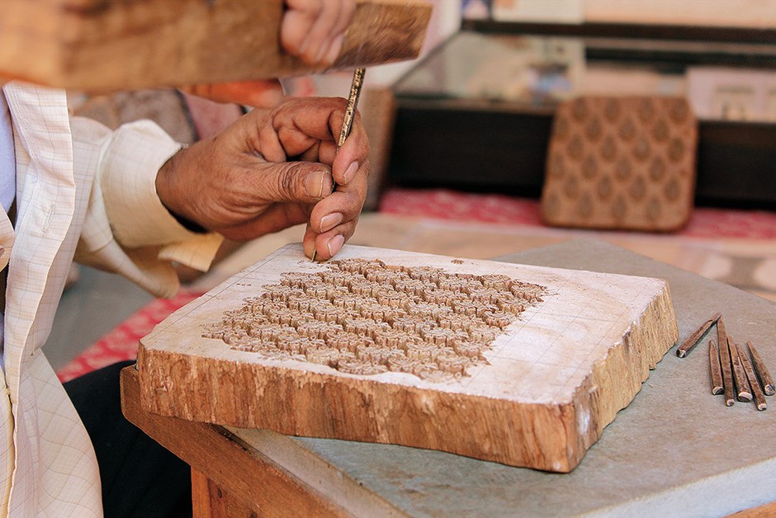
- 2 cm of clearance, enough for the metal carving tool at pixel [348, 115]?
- Yes
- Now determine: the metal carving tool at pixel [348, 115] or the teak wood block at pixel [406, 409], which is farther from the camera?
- The metal carving tool
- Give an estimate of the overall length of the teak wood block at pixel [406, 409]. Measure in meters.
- 0.288 m
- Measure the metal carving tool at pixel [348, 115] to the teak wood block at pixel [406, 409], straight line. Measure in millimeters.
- 252 mm
